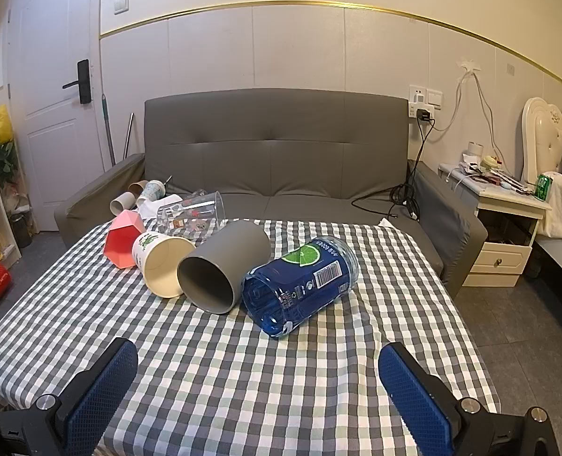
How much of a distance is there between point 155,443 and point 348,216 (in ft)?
3.107

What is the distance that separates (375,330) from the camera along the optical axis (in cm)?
26.4

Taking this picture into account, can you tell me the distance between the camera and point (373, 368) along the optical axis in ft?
0.746

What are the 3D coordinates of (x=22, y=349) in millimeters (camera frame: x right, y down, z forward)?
(-289, 129, 205)

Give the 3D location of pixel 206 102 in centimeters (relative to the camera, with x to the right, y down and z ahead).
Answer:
(-30.5, -53.8, 112.2)

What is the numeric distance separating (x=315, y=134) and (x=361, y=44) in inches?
19.08

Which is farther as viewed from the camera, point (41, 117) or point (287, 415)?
point (41, 117)

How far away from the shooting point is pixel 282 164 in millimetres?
1166

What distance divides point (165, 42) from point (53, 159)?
99.8cm

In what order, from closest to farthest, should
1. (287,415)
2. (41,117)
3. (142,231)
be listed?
1. (287,415)
2. (142,231)
3. (41,117)

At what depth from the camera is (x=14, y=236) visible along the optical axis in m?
1.322

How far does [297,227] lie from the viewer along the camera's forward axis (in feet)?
1.538

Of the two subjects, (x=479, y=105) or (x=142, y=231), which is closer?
(x=142, y=231)

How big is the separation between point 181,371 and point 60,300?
0.702ft

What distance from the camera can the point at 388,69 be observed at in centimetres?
107.9

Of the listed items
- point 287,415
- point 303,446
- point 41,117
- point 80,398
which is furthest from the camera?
point 41,117

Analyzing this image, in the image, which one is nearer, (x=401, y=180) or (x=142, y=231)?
(x=142, y=231)

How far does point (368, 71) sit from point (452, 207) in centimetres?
69.4

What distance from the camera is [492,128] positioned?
1.119 metres

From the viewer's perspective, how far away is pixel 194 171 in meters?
1.200

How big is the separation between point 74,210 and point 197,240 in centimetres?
69.3

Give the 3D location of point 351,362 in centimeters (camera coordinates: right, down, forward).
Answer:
(6.4, 11.6, 23.0)

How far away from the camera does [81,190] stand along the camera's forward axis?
0.906 metres
